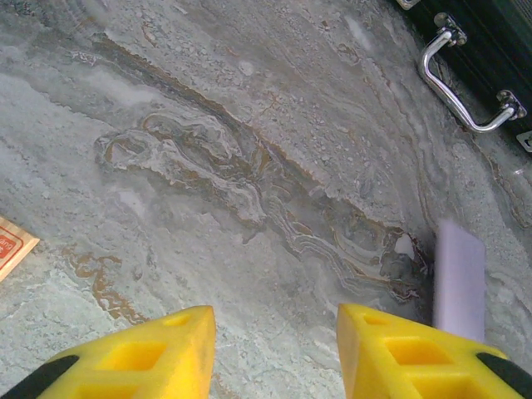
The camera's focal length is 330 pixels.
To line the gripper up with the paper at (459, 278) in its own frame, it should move 158 millimetres right and 107 millimetres down.
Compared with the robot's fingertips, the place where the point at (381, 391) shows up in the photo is lower.
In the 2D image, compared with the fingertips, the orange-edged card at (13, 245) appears higher.
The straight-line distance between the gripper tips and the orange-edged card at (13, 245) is 132 millimetres.
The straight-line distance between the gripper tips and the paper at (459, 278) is 244 millimetres.
